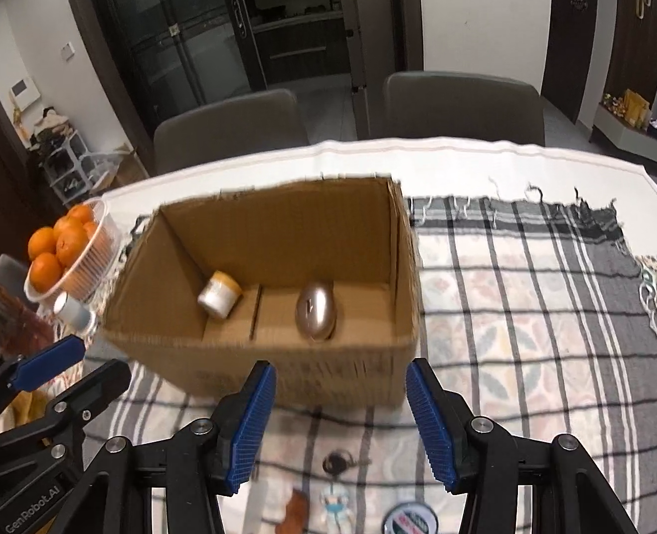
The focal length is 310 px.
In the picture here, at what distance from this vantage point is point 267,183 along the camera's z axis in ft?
1.720

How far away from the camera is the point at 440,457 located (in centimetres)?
6.8

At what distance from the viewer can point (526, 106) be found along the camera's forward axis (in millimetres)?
506

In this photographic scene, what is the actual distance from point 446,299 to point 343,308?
0.119m

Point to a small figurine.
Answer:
(336, 505)

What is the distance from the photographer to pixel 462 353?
288 millimetres

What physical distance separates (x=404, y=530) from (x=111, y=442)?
0.241 meters

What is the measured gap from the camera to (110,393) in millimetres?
115

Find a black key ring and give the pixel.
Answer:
[337, 464]

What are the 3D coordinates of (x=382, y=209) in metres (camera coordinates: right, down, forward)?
(0.046, -0.050, 0.260)

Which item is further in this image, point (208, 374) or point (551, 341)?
point (551, 341)

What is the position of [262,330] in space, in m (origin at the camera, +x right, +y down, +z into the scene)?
(-0.074, 0.070, 0.334)

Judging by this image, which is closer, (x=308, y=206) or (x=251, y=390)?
(x=251, y=390)

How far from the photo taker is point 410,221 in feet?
1.352

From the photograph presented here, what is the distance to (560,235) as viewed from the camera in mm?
357

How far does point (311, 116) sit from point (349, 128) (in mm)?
442

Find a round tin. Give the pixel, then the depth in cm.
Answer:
(410, 525), 18.1 cm

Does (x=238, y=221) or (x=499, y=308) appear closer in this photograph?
(x=238, y=221)

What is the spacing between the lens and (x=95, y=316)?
404 mm

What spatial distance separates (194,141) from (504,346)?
69.6 centimetres
